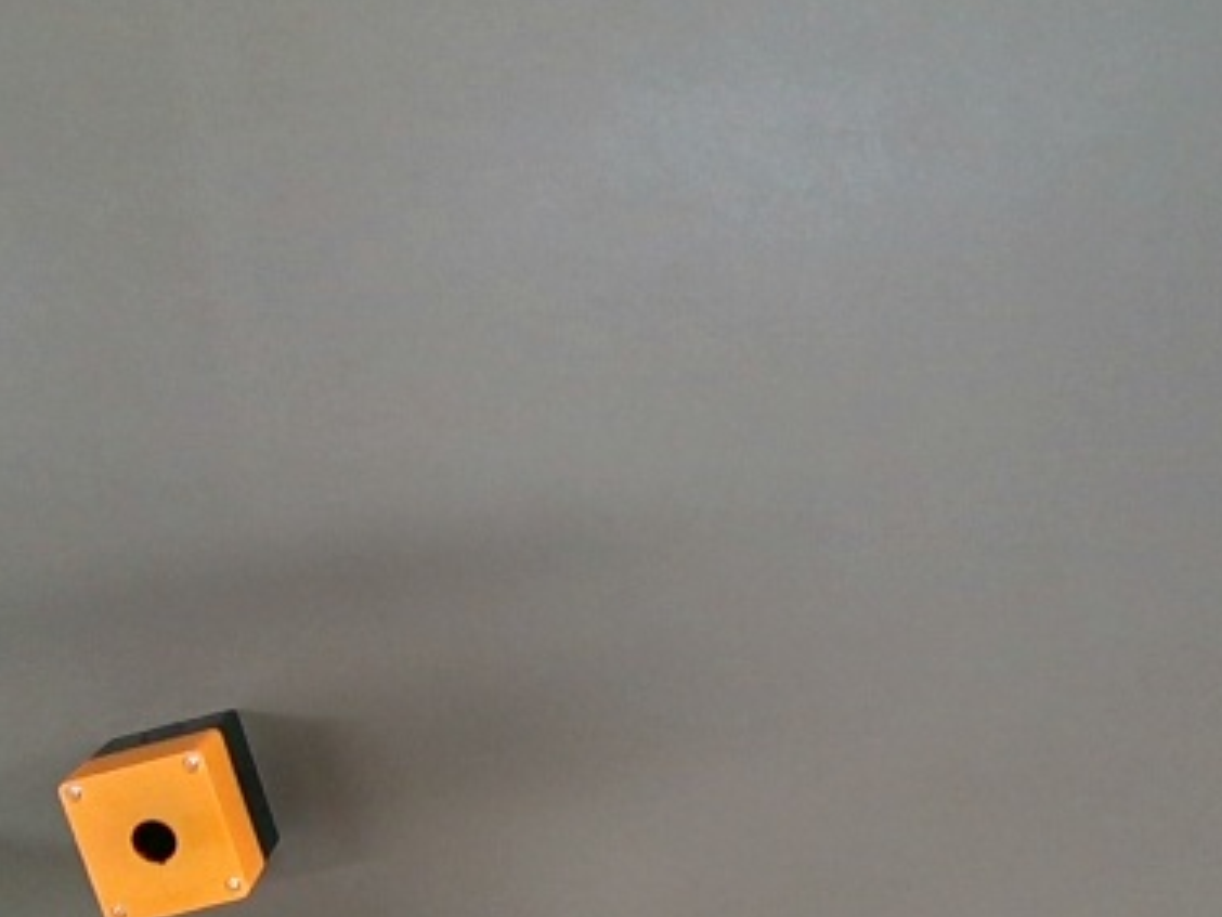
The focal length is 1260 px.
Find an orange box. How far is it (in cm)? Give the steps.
Location: (170, 814)
Opposite edges: (80, 851), (263, 792)
Apparent span = sqrt((263 - 80)^2 + (851 - 792)^2) = 192 px
Physical span: about 8.9 cm
Depth = focal length * physical span / apparent span = 1260 * 8.9 / 192 = 58.4 cm
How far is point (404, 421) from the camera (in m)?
0.625
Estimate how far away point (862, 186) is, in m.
0.607
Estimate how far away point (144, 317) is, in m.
0.612
